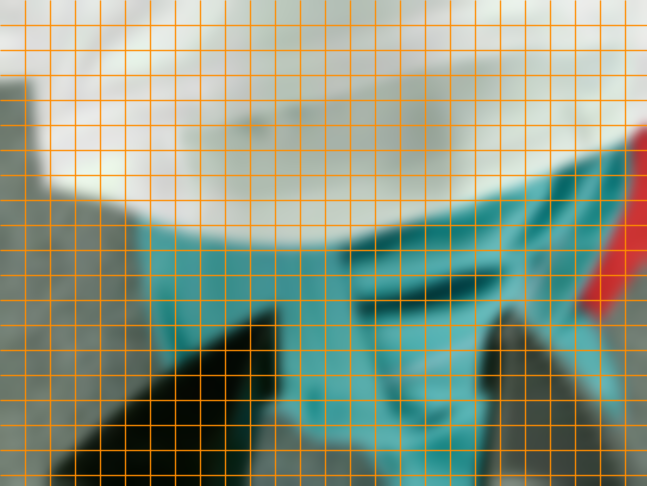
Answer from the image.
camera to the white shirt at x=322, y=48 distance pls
around 16.0cm
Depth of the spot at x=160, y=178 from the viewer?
around 16.8cm
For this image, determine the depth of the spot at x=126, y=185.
around 17.6cm
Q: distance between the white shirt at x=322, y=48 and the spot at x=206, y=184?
around 4.9cm
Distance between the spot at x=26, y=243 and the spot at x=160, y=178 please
around 5.7cm
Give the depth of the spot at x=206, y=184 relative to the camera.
around 16.3cm
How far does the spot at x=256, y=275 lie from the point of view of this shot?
around 16.7cm
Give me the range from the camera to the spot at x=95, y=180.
around 17.8cm
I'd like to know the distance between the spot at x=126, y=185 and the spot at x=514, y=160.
around 11.6cm
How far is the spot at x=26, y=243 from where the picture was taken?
around 18.7cm
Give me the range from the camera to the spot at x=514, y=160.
around 17.3cm
